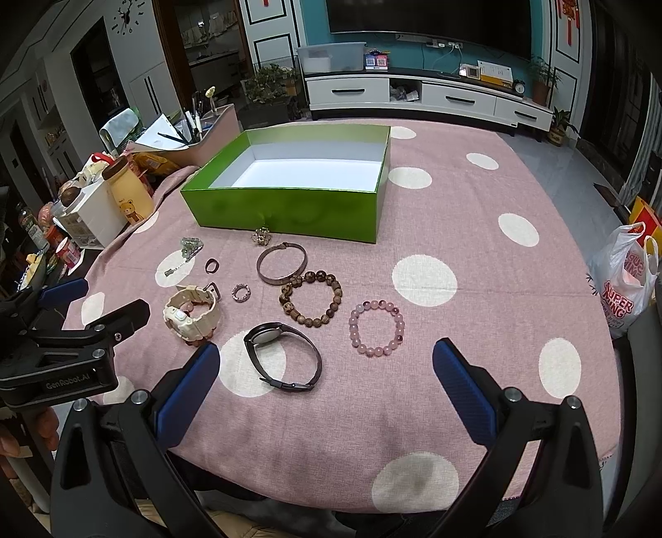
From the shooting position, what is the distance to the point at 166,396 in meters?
0.066

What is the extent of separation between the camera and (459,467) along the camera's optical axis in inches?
5.52

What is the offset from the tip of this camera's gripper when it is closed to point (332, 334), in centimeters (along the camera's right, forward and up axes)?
(0.4, 10.8, -2.6)

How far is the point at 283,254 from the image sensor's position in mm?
309

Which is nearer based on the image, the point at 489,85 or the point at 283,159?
the point at 283,159

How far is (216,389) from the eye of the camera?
0.689ft

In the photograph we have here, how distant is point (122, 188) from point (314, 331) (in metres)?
0.452

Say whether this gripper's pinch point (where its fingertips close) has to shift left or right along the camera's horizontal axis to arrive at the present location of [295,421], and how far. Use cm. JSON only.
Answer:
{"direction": "left", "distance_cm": 2.8}

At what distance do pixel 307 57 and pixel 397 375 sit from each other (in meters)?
1.980

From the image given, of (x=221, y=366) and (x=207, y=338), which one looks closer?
(x=221, y=366)

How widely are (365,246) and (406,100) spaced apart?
5.995 ft

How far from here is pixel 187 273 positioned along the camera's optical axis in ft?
1.017

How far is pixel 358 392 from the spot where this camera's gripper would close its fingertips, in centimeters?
10.2

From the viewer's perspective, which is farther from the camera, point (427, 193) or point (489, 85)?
point (489, 85)

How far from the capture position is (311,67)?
1.413 meters

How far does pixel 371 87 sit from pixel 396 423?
193.9 cm

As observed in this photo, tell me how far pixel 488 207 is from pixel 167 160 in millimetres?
663

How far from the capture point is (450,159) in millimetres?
414

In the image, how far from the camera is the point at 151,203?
42.7 cm

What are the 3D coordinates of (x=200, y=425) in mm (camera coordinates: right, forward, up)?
(-121, 186, -149)

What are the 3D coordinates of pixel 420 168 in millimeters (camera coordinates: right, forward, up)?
(164, 401, 176)

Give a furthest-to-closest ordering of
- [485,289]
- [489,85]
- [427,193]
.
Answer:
[489,85], [427,193], [485,289]

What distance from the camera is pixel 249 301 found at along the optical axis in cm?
27.1

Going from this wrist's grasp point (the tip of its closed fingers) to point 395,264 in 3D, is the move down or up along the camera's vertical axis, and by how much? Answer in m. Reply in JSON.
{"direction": "up", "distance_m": 0.041}

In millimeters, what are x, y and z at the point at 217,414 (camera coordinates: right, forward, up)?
(-103, 194, -137)

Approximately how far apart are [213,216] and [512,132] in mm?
2261

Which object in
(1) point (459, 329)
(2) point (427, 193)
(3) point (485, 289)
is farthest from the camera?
(2) point (427, 193)
